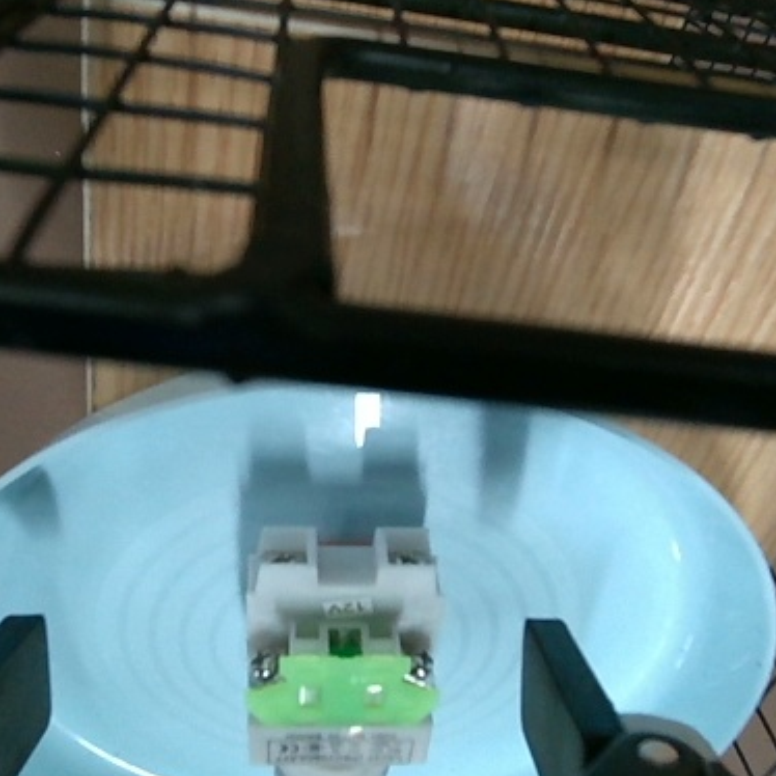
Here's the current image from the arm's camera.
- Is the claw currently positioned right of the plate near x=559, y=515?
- Nope.
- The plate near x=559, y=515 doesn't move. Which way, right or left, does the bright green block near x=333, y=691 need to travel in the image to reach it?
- Right.
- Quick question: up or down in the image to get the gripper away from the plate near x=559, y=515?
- Down.
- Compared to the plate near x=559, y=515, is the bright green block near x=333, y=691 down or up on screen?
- Down.
